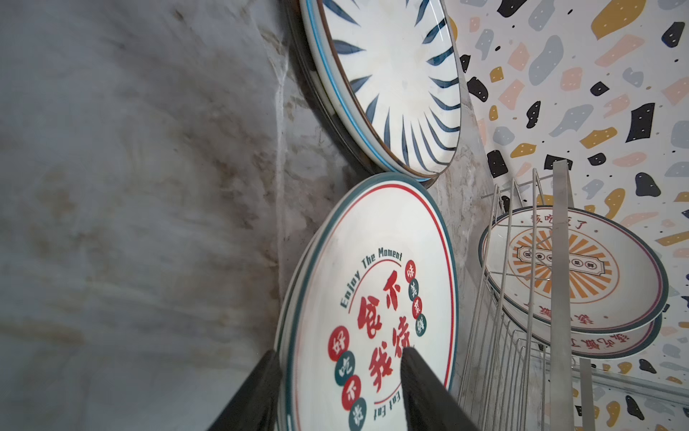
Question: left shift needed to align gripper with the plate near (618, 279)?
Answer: Nope

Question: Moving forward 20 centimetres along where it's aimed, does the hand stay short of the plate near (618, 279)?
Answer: Nope

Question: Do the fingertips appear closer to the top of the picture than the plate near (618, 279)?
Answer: Nope

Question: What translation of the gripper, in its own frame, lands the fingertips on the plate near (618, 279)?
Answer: Right: 33.7 centimetres, down: 9.3 centimetres and forward: 16.7 centimetres

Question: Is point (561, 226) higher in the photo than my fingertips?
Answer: Yep

